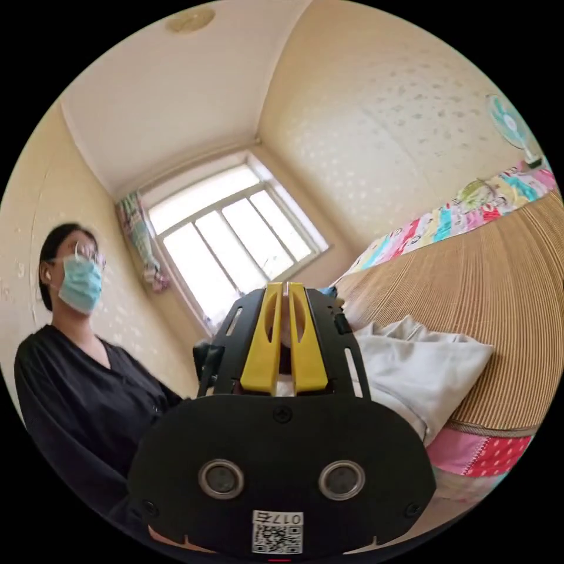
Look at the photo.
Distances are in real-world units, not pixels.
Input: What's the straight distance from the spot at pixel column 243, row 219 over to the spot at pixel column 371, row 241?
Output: About 170.4 cm, straight-line.
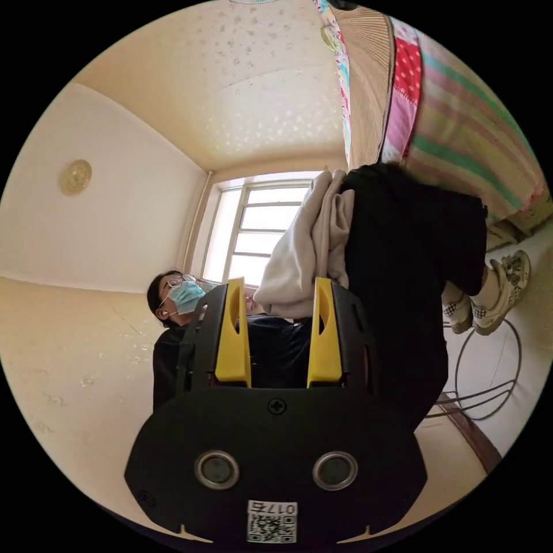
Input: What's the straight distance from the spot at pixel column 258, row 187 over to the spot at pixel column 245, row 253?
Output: About 118.4 cm, straight-line.
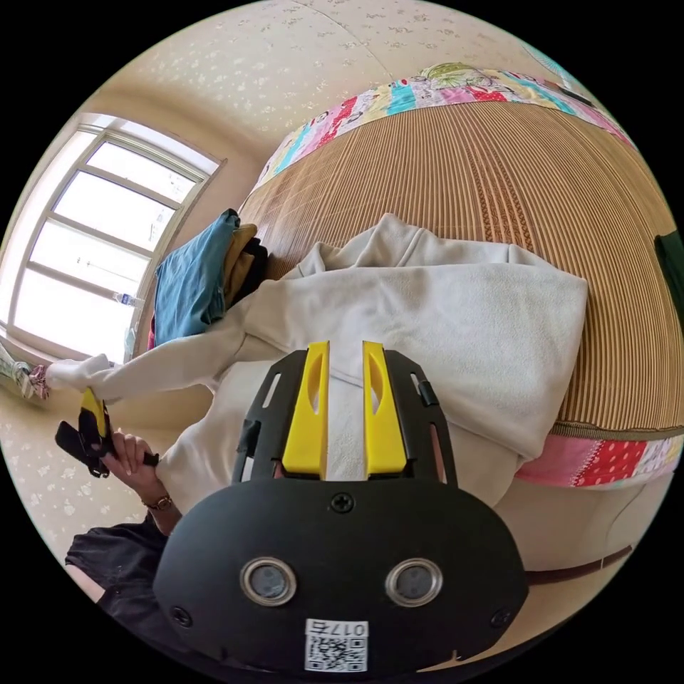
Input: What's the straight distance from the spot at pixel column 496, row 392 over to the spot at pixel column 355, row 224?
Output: About 33.5 cm, straight-line.
